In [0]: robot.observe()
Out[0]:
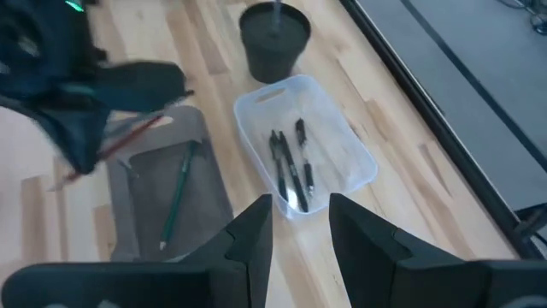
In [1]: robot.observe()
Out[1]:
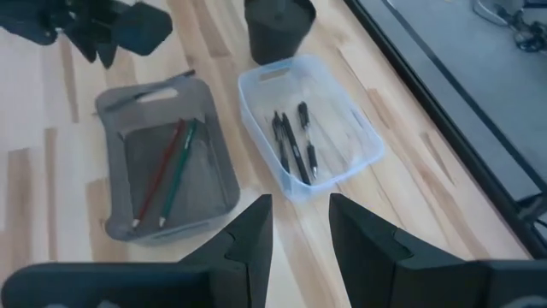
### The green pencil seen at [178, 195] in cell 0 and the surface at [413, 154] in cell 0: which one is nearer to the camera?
The green pencil seen at [178, 195] in cell 0

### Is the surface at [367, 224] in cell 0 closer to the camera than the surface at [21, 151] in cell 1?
Yes

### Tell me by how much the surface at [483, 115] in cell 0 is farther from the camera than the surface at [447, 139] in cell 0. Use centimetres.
~123.6 cm

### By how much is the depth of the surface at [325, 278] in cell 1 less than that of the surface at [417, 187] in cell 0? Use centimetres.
11.0 cm

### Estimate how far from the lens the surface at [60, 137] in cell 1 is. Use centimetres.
~38.8 cm

